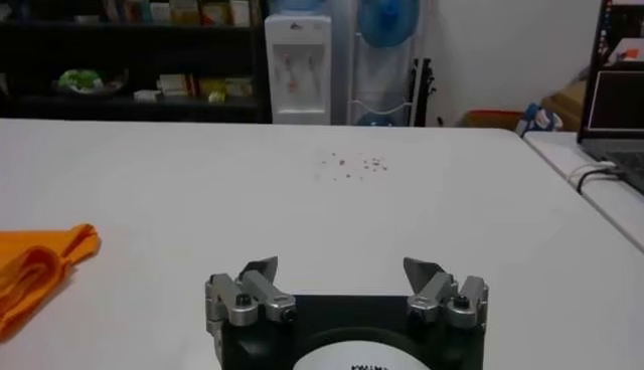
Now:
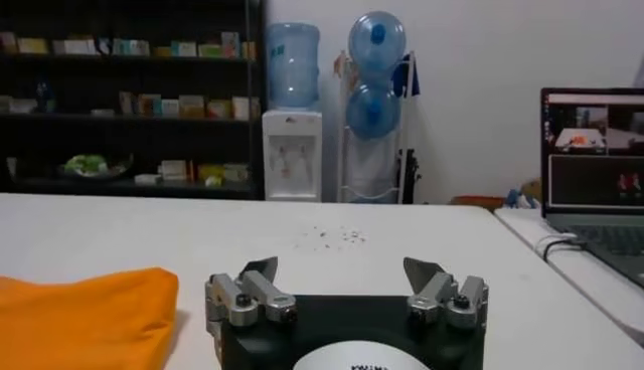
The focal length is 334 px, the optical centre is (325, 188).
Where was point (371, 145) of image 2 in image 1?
[385, 54]
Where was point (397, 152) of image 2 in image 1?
[413, 62]
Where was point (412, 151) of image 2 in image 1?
[428, 61]
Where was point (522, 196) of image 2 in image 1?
[542, 111]
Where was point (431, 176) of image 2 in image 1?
[446, 88]
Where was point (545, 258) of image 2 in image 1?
[579, 190]
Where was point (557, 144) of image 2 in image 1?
[611, 58]
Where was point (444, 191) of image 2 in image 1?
[459, 105]
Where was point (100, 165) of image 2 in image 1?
[94, 81]
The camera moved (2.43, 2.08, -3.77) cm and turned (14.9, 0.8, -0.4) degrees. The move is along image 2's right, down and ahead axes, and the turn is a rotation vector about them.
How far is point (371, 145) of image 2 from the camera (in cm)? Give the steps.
Match in image 1: (385, 54)
Lens distortion: small
Corrected for the turn = (385, 54) rotated by (-14.9, -0.8, 0.4) degrees = (377, 148)
Shift in x = 377 - 371 = 6 px, too small to triangulate
Estimated depth: about 198.2 cm
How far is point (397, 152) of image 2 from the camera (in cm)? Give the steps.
Match in image 1: (413, 62)
Lens distortion: small
Corrected for the turn = (413, 62) rotated by (-14.9, -0.8, 0.4) degrees = (403, 155)
Shift in x = 403 - 397 = 6 px, too small to triangulate
Estimated depth: about 197.4 cm
